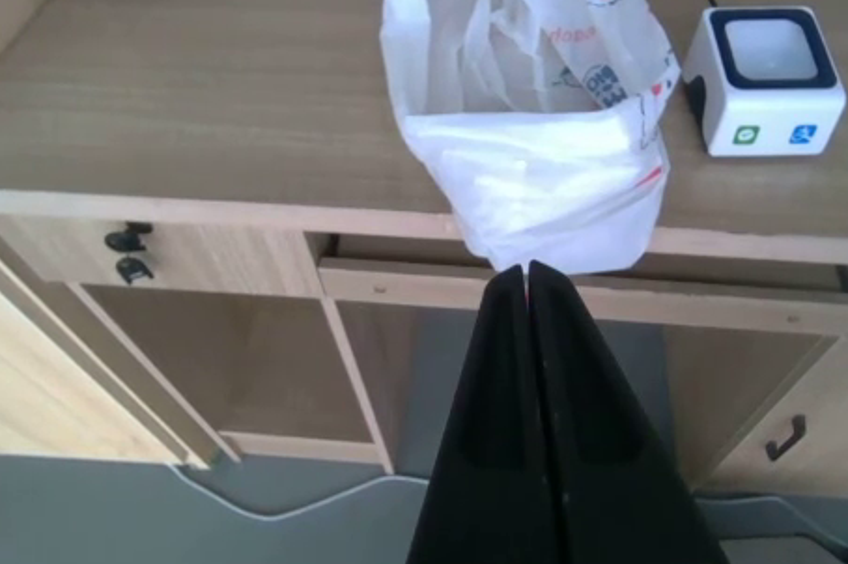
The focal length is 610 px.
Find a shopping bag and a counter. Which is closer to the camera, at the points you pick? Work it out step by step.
Shopping bag: at (533, 133), depth ≈ 35.7 cm
Counter: at (148, 77), depth ≈ 52.6 cm
Comparison: 35.7 < 52.6
Closer: shopping bag
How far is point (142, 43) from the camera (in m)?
0.554
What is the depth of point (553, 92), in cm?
50.4
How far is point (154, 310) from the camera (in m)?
0.734
